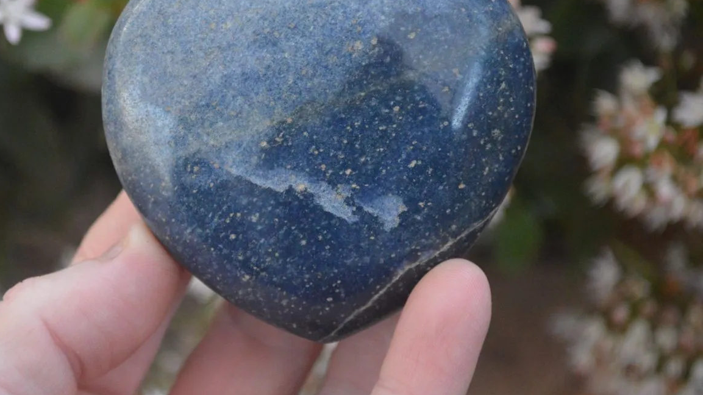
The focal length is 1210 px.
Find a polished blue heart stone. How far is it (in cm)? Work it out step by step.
Pixel: (319, 118)
Endpoints: (109, 138), (531, 95)
Apparent size = √((531 − 109)² + (138 − 95)²) = 424 px
Real size ≈ 7.5 cm
Depth = focal length × real size ÷ apparent size = 1210 × 7.5 ÷ 424 = 21.4 cm
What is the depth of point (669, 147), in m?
0.259
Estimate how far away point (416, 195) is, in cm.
21.3
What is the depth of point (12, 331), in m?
0.215
